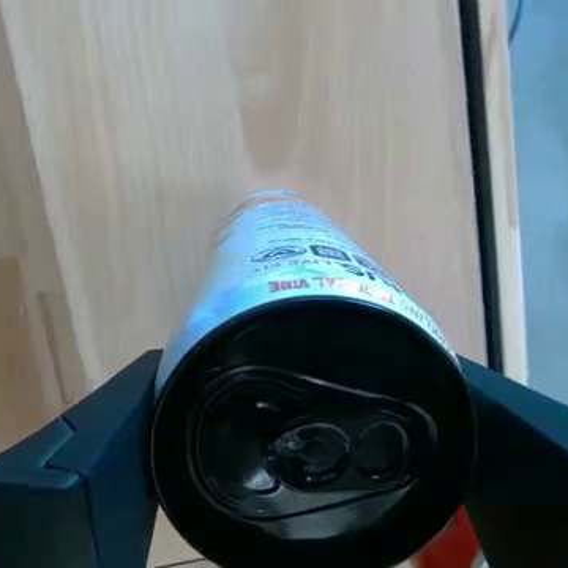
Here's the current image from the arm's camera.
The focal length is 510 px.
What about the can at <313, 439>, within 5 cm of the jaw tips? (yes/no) yes
